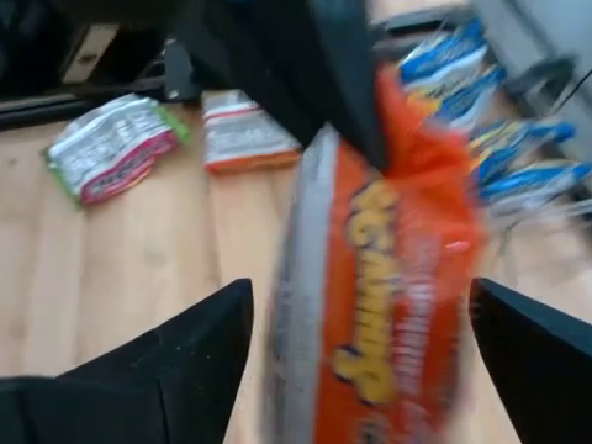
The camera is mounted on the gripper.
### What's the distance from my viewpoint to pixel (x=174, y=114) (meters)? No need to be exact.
roughly 0.52 m

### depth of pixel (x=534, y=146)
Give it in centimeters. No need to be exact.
roughly 36 cm

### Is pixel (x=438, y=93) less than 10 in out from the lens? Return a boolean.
false

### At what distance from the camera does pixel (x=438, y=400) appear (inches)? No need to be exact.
roughly 4 in

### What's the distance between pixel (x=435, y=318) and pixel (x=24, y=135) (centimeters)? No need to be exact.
roughly 58 cm

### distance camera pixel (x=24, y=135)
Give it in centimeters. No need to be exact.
roughly 53 cm

